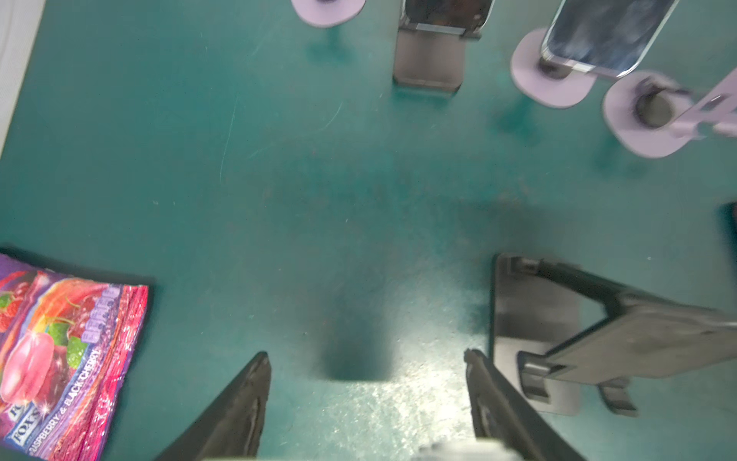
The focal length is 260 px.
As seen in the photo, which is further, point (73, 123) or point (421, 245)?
point (73, 123)

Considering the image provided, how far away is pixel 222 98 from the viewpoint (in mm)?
268

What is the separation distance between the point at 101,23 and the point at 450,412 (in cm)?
51.3

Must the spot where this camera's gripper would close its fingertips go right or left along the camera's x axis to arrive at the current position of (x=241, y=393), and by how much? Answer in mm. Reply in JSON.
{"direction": "left", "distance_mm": 34}

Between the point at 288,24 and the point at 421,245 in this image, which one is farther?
the point at 288,24

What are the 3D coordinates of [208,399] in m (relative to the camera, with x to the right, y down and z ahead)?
(-0.131, 0.140, 0.218)

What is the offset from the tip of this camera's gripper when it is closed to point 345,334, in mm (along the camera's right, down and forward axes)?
(-15, 41, 131)

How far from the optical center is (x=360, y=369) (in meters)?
0.220

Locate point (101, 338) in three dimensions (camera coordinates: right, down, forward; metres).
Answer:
(-0.210, 0.088, 0.208)

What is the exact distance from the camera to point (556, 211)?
24.2 centimetres

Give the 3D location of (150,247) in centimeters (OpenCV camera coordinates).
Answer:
(-19.9, 2.3, 24.1)

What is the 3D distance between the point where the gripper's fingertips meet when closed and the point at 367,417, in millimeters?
156

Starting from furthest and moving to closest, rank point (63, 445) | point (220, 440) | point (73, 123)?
point (73, 123) → point (63, 445) → point (220, 440)

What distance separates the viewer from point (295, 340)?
225mm

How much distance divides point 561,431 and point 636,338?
0.473 feet

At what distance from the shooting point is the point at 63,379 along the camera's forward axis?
0.653 feet

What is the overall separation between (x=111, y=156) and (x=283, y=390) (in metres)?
0.270

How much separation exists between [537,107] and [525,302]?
180 mm

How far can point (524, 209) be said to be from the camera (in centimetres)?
24.3

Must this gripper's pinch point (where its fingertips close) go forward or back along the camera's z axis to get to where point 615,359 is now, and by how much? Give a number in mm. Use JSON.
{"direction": "forward", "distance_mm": 43}

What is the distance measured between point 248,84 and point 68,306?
23.8cm

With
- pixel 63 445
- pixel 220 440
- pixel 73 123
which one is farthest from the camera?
pixel 73 123

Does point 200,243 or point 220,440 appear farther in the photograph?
point 200,243

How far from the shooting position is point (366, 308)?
229 millimetres

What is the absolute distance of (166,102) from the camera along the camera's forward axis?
0.268m

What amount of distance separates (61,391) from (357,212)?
10.39 inches

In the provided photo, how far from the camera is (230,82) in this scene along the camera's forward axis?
0.271m
